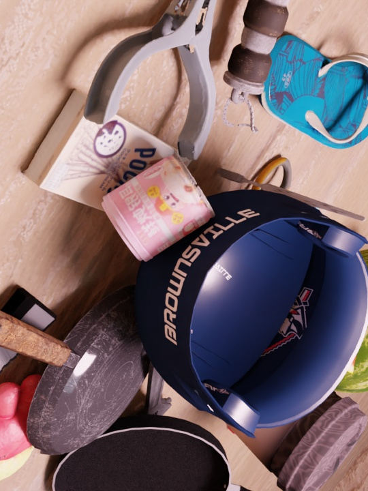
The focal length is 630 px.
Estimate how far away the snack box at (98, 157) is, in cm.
55.4
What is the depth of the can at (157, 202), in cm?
53.9
